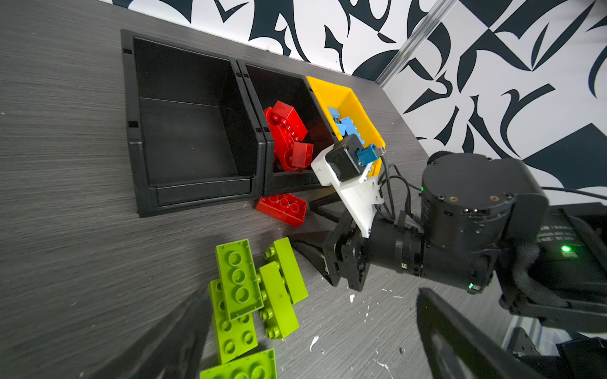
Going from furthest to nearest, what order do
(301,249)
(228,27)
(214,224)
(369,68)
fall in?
(369,68), (228,27), (301,249), (214,224)

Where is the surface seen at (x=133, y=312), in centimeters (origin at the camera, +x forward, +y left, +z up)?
(18.0, 15.1, -10.4)

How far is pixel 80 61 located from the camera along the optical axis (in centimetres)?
26.7

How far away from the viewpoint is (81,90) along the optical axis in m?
0.25

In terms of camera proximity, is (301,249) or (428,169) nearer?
(428,169)

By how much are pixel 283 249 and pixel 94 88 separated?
0.29 meters

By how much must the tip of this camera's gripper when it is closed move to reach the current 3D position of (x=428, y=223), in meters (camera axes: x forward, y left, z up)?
(0.085, -0.100, 0.017)

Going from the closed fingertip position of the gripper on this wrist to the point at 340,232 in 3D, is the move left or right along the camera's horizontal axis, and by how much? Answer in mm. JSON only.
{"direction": "right", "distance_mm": 33}

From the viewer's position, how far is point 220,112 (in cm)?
33.0

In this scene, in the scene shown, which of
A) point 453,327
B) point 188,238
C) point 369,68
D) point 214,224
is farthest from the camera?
point 369,68

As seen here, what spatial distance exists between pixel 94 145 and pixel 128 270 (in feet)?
0.45

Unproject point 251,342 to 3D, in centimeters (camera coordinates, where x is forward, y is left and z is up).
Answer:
(19.0, 5.3, -13.6)

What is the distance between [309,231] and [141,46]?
0.29m

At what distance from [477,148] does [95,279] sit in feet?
2.75

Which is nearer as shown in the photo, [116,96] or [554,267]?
[554,267]

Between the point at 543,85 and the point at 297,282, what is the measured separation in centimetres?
73.2

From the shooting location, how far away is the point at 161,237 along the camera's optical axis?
21.6 centimetres

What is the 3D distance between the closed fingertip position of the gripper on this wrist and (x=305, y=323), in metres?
0.18

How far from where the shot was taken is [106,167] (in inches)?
8.77

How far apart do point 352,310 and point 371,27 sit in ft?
2.32

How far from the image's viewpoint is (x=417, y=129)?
766 millimetres

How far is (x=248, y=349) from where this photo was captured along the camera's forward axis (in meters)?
0.19

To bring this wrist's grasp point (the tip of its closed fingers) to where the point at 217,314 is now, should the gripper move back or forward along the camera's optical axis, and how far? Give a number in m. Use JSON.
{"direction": "forward", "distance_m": 0.097}

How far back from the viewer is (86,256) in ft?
0.60

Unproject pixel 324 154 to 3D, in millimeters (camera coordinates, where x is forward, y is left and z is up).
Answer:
(205, -14, 25)

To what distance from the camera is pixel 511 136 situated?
0.57m

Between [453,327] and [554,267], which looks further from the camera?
[554,267]
